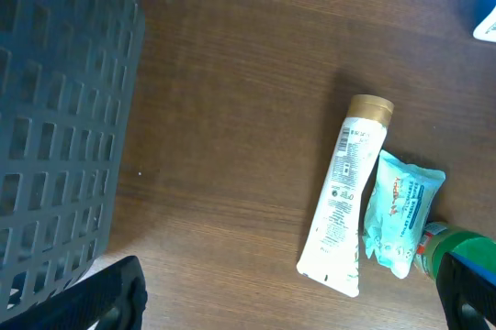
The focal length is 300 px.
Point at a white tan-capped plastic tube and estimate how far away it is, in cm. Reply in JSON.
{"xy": [330, 258], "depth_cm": 32.4}
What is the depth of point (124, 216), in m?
0.351
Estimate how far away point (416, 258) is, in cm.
34.5
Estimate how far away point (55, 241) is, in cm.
23.9
